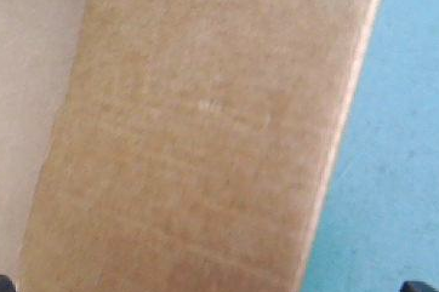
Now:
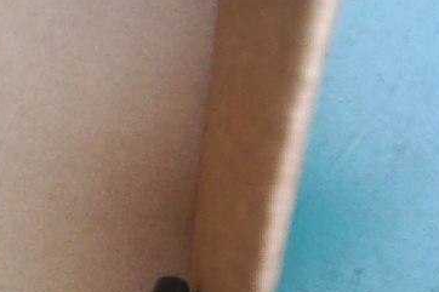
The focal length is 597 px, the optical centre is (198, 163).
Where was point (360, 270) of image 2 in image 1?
[356, 252]
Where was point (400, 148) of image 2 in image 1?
[382, 168]
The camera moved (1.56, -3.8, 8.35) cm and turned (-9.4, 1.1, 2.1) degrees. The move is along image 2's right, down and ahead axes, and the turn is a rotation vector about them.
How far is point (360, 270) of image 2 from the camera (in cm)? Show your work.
Same point in image 1: (356, 252)
Lens distortion: small
Without the rotation = (356, 252) rotated by (9.4, -1.1, -2.1) degrees = (344, 148)
Shift in y = 148 - 270 = -122 px
Pixels from centre = 148 - 163 = -15 px
Depth = (focal length * move down - pixels from centre * move ahead) / shift = (597 * (-3.8) - (-15) * 8.35) / (-122) = (-2268.6 - (-125.25)) / (-122) = -2143.35 / (-122) = 17.6 cm
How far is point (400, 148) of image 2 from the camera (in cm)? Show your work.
Same point in image 1: (382, 168)
Lens distortion: small
Without the rotation = (382, 168) rotated by (9.4, -1.1, -2.1) degrees = (370, 63)
Shift in y = 63 - 148 = -85 px
Pixels from centre = 63 - 163 = -100 px
Depth = (focal length * move down - pixels from centre * move ahead) / shift = (597 * (-3.8) - (-100) * 8.35) / (-85) = (-2268.6 - (-835)) / (-85) = -1433.6 / (-85) = 16.9 cm
